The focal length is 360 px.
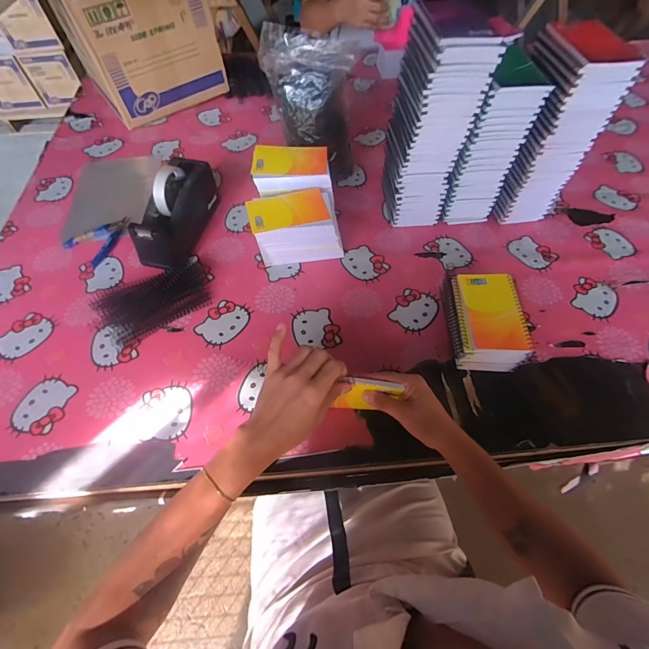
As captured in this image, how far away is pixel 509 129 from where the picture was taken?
56.5 centimetres

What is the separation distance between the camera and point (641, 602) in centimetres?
32.2

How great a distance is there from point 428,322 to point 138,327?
0.479 m

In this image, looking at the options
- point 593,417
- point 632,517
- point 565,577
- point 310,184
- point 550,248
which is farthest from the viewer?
point 632,517

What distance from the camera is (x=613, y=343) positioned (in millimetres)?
583

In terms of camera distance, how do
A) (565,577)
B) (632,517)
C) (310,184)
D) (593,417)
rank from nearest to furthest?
(565,577), (593,417), (310,184), (632,517)

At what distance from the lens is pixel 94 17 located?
2.342ft

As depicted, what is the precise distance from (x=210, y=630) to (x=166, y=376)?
1022 millimetres

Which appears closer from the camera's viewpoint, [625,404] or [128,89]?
[625,404]

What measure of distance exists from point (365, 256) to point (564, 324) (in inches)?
14.15

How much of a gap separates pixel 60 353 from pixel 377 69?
3.702ft

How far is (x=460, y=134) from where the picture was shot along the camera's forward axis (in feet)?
1.841

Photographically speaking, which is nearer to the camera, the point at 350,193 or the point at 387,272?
the point at 387,272

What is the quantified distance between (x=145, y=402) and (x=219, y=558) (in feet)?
3.079

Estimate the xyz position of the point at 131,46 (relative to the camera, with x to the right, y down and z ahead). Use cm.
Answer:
(-42.2, -61.0, 78.0)

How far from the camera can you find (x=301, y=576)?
53.3cm

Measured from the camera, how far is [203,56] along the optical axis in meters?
0.873

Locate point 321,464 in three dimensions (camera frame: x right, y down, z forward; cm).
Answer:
(-0.3, 19.1, 48.5)

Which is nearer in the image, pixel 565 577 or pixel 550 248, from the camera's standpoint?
pixel 565 577

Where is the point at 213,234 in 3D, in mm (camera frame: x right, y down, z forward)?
(-218, -176, 698)

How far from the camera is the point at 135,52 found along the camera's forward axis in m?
0.791

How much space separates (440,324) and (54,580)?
146.8cm

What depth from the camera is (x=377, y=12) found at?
34.72 inches
